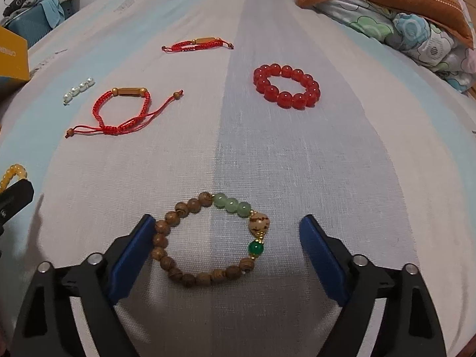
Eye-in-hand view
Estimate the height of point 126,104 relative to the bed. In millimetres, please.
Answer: approx. 0 mm
